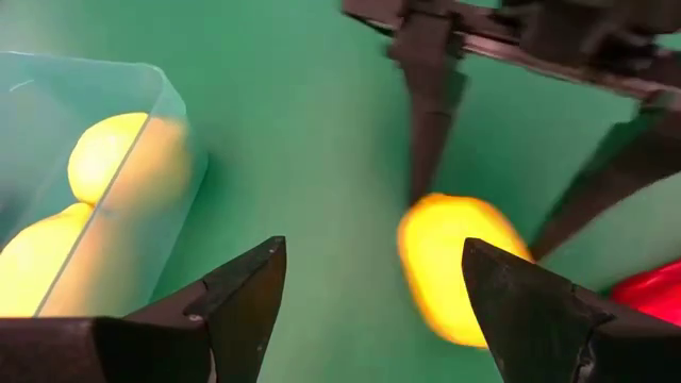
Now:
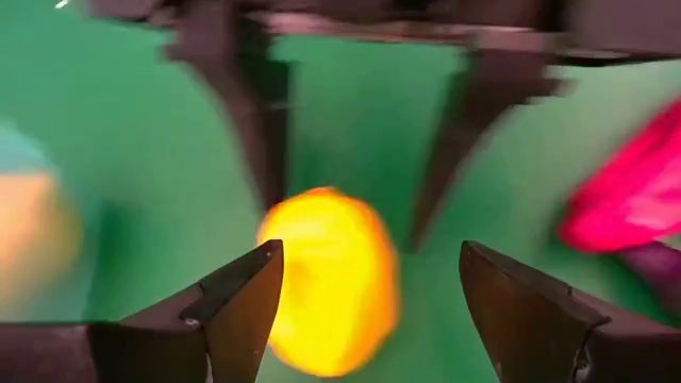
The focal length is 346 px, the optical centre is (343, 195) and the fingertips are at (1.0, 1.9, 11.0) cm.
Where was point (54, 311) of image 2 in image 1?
[143, 252]
